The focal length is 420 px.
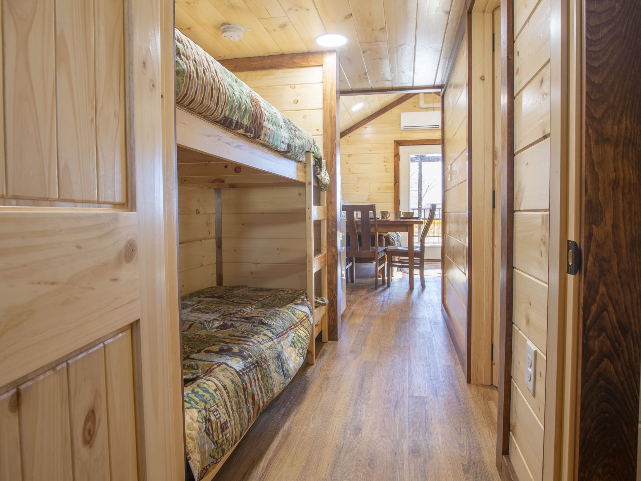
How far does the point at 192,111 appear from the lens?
1.21 m

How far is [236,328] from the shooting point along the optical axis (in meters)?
1.86

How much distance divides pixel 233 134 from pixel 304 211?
1.38 m

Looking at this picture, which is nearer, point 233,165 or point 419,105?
point 233,165

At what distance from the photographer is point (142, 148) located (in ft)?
2.27

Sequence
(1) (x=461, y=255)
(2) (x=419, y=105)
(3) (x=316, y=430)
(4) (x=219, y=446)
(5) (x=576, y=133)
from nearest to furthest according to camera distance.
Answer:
(5) (x=576, y=133) → (4) (x=219, y=446) → (3) (x=316, y=430) → (1) (x=461, y=255) → (2) (x=419, y=105)

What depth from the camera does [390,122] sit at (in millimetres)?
6718

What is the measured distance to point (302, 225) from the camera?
2.92 m

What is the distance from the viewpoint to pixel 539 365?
109 centimetres

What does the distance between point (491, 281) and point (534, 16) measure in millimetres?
1396

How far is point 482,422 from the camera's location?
1852mm

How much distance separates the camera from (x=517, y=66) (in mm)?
1275

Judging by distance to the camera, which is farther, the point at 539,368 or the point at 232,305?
the point at 232,305

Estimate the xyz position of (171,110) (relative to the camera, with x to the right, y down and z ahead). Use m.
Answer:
(-0.29, -0.26, 0.82)

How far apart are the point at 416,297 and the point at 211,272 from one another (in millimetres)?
2303

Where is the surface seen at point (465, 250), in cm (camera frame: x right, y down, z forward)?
(82, 5, 241)

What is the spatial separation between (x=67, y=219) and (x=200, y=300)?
79.2 inches

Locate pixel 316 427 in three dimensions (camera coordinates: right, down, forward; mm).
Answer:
(-19, 789, 1811)

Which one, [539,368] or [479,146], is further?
[479,146]

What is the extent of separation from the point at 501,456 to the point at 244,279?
1989 mm

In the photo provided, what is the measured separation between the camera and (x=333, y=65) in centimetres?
285

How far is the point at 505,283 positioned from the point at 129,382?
113 centimetres

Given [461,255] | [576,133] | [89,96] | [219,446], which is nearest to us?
[89,96]
